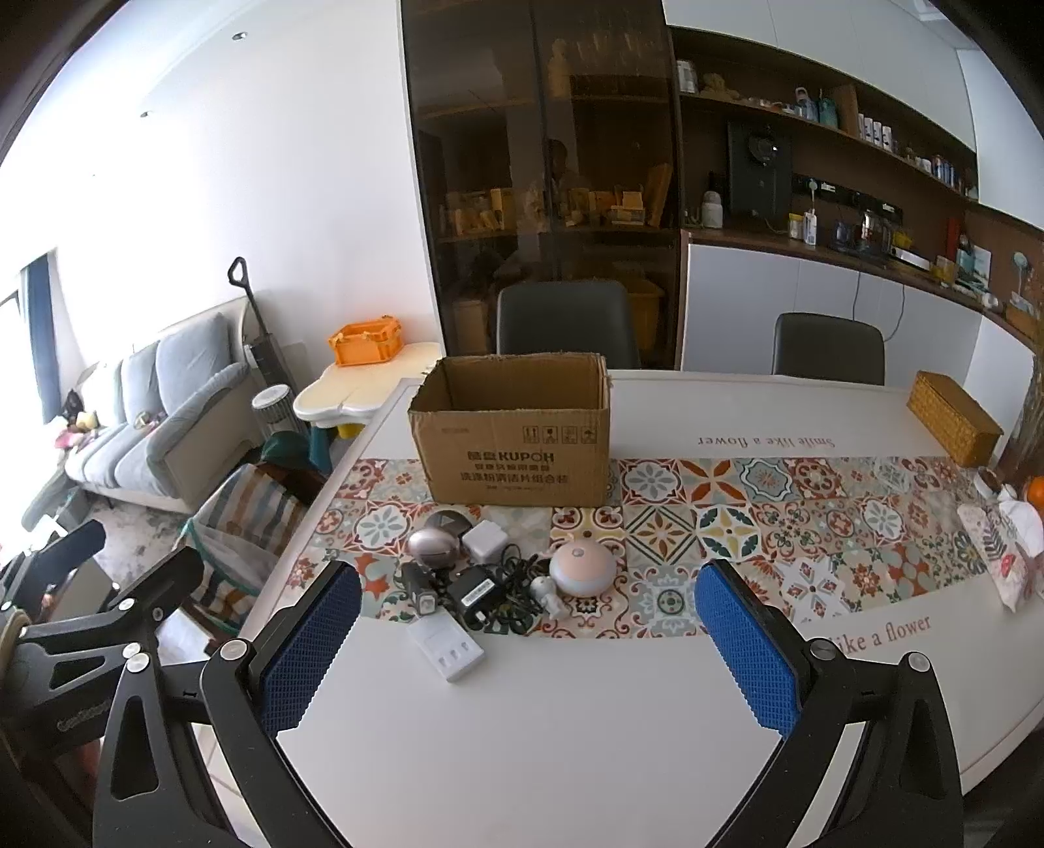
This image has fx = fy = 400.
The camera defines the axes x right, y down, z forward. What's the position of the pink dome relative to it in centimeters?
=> 5.5, 12.0, 39.7
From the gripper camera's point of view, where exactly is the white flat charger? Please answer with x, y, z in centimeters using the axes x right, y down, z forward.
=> -7.7, 19.1, 34.8
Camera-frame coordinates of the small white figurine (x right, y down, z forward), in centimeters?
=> 2.1, 14.6, 38.2
